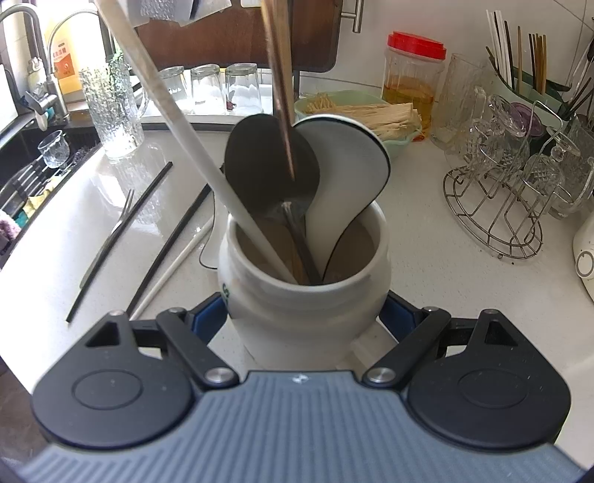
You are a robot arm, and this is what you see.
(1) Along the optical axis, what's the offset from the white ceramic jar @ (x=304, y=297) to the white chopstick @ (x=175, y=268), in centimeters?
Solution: 15.3cm
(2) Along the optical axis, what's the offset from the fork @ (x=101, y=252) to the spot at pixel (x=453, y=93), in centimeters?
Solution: 10.6cm
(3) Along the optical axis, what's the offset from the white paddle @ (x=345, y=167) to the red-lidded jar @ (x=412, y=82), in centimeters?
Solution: 24.4cm
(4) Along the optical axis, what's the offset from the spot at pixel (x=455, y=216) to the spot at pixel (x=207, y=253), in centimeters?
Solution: -4.8cm
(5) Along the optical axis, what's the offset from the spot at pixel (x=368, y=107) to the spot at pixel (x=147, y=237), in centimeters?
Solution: -4.6cm
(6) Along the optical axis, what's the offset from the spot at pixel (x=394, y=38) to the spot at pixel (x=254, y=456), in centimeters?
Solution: -28.1cm
